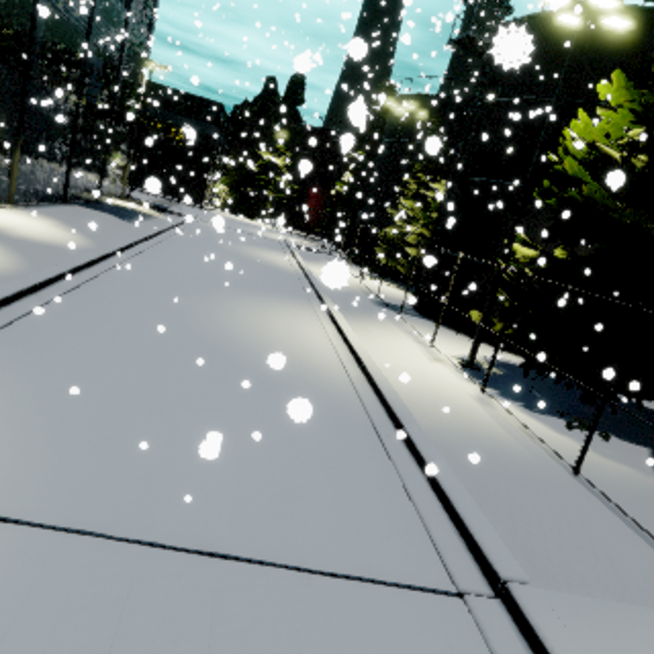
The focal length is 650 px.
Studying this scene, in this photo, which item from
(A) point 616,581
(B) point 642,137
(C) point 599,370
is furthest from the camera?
(B) point 642,137

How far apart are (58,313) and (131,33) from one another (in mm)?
36591

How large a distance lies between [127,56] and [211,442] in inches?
1779

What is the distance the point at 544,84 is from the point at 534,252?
8.75 meters

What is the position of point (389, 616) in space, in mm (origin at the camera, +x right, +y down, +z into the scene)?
(580, 2678, 5717)

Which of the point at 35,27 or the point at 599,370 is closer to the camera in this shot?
the point at 599,370

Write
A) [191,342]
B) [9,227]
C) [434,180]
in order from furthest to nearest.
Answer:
[434,180], [9,227], [191,342]

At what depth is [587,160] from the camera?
18.9m

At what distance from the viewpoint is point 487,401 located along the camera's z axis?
15.5m

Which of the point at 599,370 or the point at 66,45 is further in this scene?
the point at 66,45

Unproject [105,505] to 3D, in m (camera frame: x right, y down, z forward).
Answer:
(-2.20, 1.82, 6.42)

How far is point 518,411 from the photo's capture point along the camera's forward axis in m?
15.2

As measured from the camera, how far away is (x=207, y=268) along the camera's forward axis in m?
26.4

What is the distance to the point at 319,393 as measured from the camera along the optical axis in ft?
41.6

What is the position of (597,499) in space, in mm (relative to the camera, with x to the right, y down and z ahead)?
(4436, 2857, 10277)

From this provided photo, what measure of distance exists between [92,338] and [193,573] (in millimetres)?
7639

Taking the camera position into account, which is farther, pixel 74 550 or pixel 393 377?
pixel 393 377

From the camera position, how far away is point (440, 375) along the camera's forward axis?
56.6 ft

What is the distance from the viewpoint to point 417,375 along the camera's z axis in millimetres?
16559

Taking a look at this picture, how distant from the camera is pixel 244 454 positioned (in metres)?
8.66

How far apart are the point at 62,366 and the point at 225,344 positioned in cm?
476

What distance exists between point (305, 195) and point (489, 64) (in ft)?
182

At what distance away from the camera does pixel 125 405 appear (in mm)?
9328
